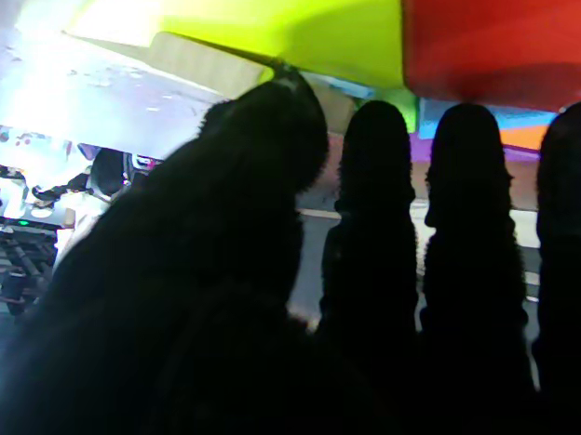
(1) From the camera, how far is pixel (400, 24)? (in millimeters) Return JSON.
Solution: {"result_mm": 90}
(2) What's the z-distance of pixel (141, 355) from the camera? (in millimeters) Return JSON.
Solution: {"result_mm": 62}
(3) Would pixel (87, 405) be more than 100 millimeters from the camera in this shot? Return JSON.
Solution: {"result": false}
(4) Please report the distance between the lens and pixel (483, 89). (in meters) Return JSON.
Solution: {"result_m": 0.111}
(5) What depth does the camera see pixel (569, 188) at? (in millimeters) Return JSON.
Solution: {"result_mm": 90}
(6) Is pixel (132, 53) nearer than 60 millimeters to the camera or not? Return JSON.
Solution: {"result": false}
